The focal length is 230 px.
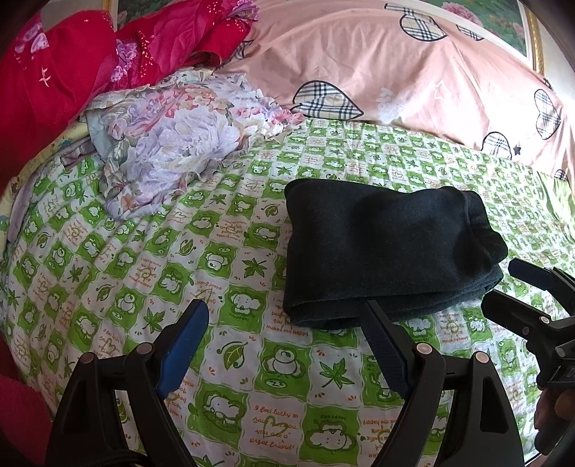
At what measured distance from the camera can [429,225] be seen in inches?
7.60

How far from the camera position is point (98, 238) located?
0.231 m

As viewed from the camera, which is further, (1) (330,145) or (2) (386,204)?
(1) (330,145)

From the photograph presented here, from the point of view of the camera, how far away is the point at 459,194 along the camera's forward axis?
20.4cm

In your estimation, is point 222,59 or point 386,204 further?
point 222,59

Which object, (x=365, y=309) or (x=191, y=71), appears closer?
(x=365, y=309)

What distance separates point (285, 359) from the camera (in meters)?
0.153

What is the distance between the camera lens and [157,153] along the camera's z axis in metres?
0.297

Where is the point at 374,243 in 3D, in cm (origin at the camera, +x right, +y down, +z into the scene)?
(7.4, 0.8, 18.1)

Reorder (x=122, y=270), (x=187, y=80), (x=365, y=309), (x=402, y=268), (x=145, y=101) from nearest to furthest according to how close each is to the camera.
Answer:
(x=365, y=309) < (x=402, y=268) < (x=122, y=270) < (x=145, y=101) < (x=187, y=80)

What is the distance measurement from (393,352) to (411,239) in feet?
0.446

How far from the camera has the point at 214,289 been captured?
201 mm

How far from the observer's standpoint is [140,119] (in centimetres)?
28.1

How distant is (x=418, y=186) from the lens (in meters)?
0.354

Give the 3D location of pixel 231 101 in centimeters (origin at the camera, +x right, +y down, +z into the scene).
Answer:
(-11.8, -28.6, 41.7)

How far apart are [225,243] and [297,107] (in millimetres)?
446

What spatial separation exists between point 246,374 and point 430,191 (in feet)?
0.845

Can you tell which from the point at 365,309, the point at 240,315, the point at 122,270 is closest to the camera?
the point at 365,309

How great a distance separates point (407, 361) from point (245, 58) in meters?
0.644

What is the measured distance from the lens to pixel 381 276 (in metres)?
0.155

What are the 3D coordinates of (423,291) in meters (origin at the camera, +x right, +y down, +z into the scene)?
(0.105, 0.043, 0.148)

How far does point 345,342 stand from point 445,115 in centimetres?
59.7

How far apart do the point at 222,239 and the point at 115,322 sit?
0.503ft
